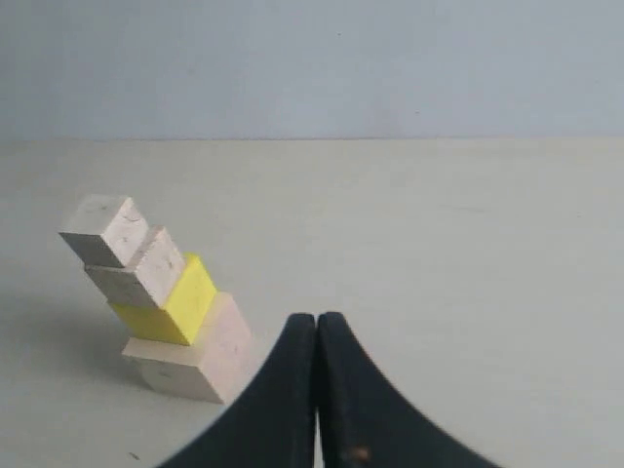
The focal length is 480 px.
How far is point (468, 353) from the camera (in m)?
0.464
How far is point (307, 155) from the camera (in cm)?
73.9
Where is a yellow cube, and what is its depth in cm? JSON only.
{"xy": [174, 324], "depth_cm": 41.3}
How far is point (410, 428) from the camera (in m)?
0.069
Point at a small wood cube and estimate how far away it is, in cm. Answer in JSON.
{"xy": [107, 228], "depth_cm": 34.3}
